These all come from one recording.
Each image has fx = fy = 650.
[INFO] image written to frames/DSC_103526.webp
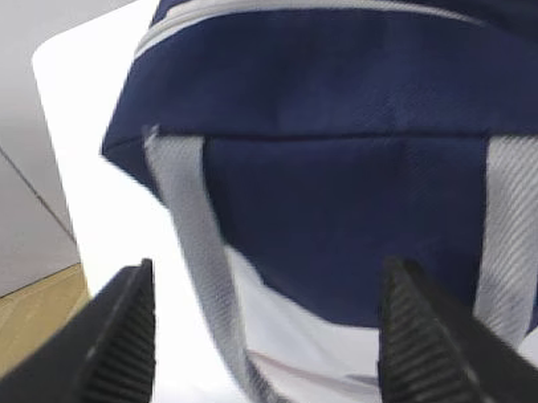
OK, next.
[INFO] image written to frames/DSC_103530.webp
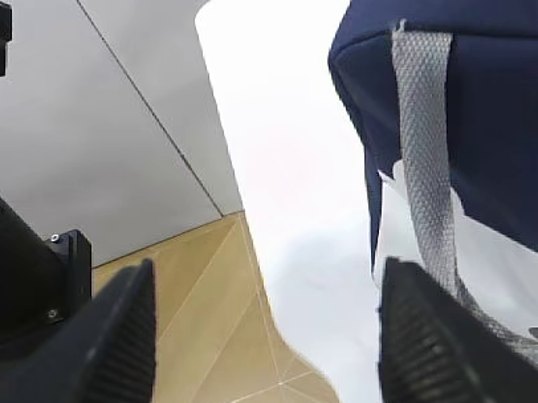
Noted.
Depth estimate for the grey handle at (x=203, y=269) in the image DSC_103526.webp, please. About 227 millimetres.
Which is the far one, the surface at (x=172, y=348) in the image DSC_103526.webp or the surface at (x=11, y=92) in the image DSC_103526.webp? The more distant is the surface at (x=11, y=92) in the image DSC_103526.webp.
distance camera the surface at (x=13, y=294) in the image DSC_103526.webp It's about 1543 millimetres away.
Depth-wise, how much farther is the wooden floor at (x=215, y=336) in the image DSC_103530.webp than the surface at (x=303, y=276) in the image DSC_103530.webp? Estimated 963 millimetres.
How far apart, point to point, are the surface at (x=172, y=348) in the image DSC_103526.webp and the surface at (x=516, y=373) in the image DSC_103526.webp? About 355 millimetres apart.
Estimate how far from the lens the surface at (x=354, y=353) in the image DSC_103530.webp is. About 394 millimetres from the camera.
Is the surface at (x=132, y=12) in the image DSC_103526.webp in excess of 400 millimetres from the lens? Yes
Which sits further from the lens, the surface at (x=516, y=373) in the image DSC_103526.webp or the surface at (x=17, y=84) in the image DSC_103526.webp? The surface at (x=17, y=84) in the image DSC_103526.webp lies farther out.
